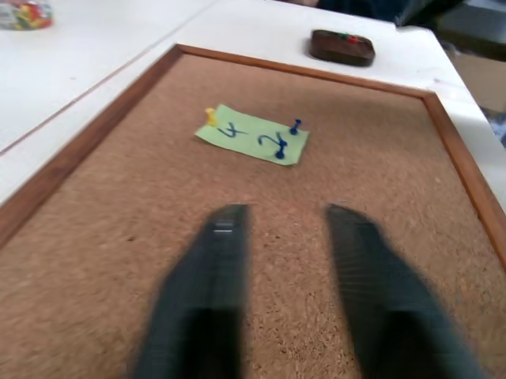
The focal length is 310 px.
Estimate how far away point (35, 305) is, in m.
0.13
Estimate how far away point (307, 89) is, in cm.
31.4
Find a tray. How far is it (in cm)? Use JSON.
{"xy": [343, 47], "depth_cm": 41.7}
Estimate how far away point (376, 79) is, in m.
0.38
